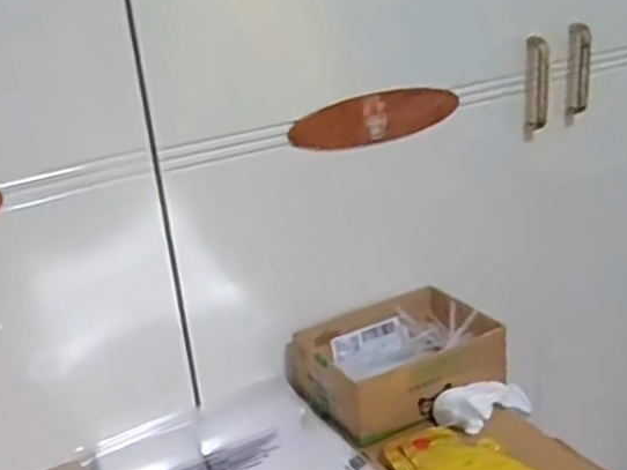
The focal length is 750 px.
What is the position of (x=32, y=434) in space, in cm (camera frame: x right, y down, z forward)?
(-26.9, 19.2, 71.7)

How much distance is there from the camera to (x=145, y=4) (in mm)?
632

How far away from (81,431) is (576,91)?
652mm

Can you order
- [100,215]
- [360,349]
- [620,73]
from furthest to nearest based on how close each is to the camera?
1. [620,73]
2. [360,349]
3. [100,215]

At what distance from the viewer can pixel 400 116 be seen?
781 millimetres

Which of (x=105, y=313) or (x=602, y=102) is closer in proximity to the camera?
(x=105, y=313)

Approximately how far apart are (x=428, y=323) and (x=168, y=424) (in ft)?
1.00

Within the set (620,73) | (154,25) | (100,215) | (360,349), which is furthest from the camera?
(620,73)

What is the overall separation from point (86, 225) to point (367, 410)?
0.32 meters

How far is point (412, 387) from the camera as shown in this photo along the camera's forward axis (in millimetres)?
709

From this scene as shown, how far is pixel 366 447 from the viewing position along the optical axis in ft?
2.28

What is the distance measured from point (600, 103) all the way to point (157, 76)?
0.83 m

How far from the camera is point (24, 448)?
0.71 meters

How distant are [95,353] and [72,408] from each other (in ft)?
0.19

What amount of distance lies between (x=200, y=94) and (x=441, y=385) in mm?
359

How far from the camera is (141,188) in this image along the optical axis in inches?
28.56

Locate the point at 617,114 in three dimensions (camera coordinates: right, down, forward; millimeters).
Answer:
(487, -193, 1213)

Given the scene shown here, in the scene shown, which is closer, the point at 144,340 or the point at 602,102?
the point at 144,340

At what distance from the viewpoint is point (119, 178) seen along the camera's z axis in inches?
28.33

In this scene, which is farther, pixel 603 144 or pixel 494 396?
pixel 603 144

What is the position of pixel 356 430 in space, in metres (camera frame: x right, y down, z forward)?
(0.040, 0.182, 0.697)

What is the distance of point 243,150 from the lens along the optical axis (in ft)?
2.37

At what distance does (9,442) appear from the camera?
2.325 ft
